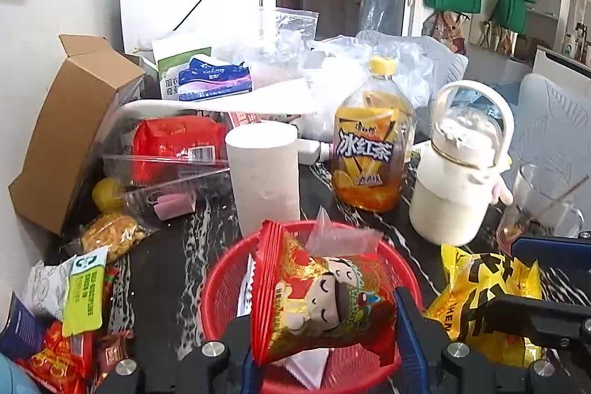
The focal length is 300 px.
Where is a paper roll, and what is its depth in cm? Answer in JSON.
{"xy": [261, 150], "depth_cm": 27.5}
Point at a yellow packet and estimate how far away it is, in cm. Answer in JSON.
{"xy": [474, 276], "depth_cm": 12.9}
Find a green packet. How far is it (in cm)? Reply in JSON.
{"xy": [87, 278], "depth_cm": 24.1}
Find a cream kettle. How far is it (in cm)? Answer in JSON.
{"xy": [460, 170], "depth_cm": 29.0}
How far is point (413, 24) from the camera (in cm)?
164.4
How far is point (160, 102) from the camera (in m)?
0.329
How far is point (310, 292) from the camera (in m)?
0.092
